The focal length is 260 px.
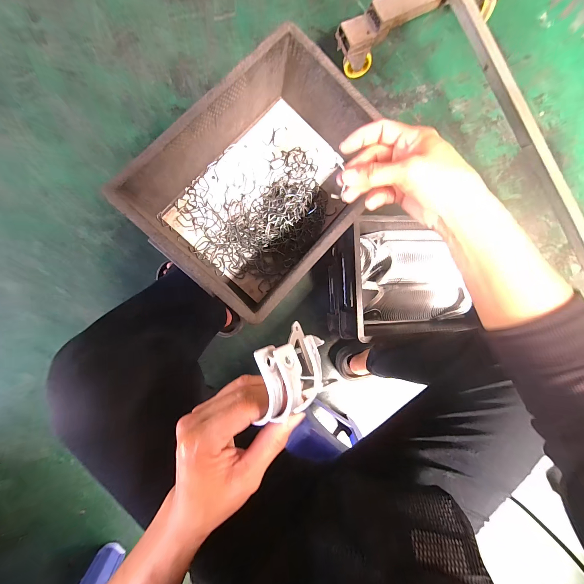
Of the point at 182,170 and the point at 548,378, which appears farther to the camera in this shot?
the point at 182,170

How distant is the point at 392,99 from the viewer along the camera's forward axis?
782mm

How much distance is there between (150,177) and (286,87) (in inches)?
10.79

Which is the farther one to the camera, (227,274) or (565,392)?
(227,274)

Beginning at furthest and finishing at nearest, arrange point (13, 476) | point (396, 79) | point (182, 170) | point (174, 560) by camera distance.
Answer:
point (396, 79)
point (13, 476)
point (182, 170)
point (174, 560)

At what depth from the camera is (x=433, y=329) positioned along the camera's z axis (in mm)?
653

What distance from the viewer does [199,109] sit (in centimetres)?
33.0

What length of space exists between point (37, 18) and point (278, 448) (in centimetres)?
109.6

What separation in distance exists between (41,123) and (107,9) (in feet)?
1.119

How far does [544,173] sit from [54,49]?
1244 millimetres

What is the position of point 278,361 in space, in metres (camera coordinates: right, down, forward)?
(-0.008, 0.043, 0.162)

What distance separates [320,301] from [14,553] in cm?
94.6

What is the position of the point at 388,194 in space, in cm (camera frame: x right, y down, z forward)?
(9.6, -9.8, 26.2)

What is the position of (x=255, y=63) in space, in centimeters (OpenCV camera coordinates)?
(-4.8, -29.9, 34.3)

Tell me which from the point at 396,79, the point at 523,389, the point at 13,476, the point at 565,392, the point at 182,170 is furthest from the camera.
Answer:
the point at 396,79

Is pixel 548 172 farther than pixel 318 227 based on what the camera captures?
Yes

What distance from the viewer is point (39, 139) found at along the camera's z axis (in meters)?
0.637

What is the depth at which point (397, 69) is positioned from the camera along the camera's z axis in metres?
0.799

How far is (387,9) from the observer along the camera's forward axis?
615mm

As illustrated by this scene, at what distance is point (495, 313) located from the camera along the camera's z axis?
0.765 ft

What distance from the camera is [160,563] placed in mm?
187

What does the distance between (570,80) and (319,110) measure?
1078 millimetres

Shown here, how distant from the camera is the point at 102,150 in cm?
66.0
